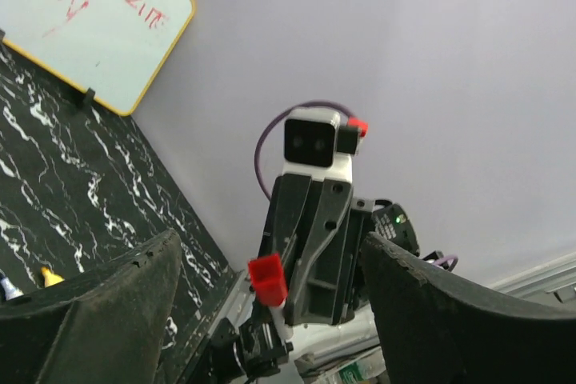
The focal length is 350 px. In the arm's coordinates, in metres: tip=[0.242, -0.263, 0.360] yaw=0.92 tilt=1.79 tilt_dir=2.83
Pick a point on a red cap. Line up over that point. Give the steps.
Red cap: at (268, 280)
Spot straight below the gripper: left of the picture
Offset right in the picture ≈ 0.009 m
Offset up in the picture ≈ -0.016 m
Picture right, in the arm's axes = (cos(yaw), sin(yaw)) = (cos(0.92), sin(0.92)) = (0.606, 0.796)
Picture up, in the arm's axes = (-sin(yaw), cos(yaw)) = (-0.796, 0.606)
Move = offset right × picture right + offset up × picture up = 0.009 × (0.606, 0.796) + (-0.016) × (-0.796, 0.606) = (0.018, -0.003) m
Target = tip + move = (0.242, -0.263) + (0.018, -0.003) = (0.260, -0.266) m
Distance to move = √(0.018² + (-0.003)²) = 0.018 m
Already lined up (within 0.02 m)? 0.018 < 0.02, so yes
